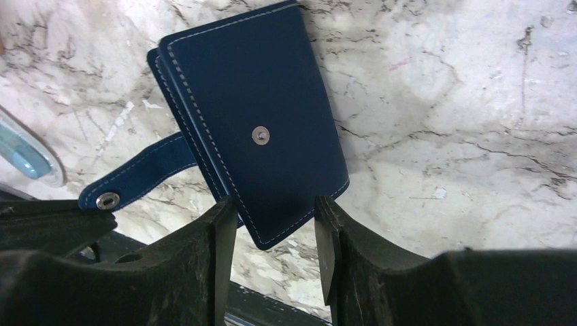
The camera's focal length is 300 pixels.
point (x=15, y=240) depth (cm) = 11.4
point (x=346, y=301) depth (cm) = 8.2
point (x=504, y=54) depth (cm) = 12.7
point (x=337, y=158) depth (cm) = 16.8
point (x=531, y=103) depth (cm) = 13.2
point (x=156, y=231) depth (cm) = 31.1
